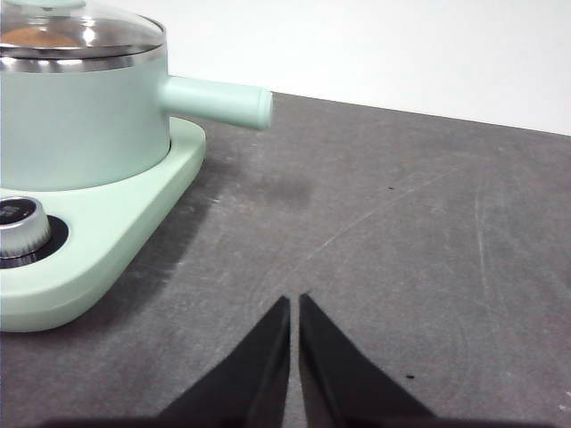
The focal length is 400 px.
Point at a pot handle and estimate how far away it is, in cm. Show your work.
Location: (235, 104)
Edge pixels: (162, 94), (271, 109)
Span in the image = sqrt((271 - 162)^2 + (109 - 94)^2) = 110 px
Actual span: about 8.1 cm
Distance = focal length * actual span / span in the image = 400 * 8.1 / 110 = 29.5 cm
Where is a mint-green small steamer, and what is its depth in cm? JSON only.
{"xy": [92, 146], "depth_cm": 26.8}
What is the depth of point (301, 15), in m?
0.640
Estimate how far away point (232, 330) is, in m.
0.261
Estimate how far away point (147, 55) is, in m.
0.274
